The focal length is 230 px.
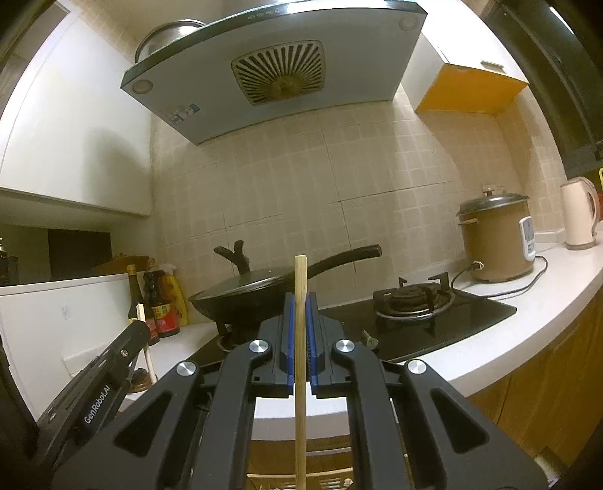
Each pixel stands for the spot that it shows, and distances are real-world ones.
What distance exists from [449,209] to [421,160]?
0.224 metres

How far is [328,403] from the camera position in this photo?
256 mm

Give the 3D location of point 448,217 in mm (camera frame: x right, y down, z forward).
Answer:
(587, -112, 784)

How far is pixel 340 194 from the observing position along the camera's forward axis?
2.723ft

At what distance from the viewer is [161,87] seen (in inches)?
18.87

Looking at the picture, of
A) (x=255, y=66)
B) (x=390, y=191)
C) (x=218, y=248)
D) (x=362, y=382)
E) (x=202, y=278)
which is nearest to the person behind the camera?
(x=362, y=382)

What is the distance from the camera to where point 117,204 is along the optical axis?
2.228 ft

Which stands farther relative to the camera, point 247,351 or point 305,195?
point 305,195

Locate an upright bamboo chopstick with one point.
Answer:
[300, 358]

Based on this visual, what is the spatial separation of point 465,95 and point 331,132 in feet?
2.061

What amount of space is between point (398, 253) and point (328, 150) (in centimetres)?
46.9

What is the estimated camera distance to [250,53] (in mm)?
497

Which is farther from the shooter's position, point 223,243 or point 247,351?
point 223,243

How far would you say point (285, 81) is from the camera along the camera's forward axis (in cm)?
61.8

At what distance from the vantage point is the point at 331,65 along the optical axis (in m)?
0.598

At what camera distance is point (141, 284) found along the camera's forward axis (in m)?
0.675

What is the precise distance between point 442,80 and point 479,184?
47.7cm

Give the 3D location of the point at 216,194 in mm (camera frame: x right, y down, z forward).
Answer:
(-337, -204, 877)
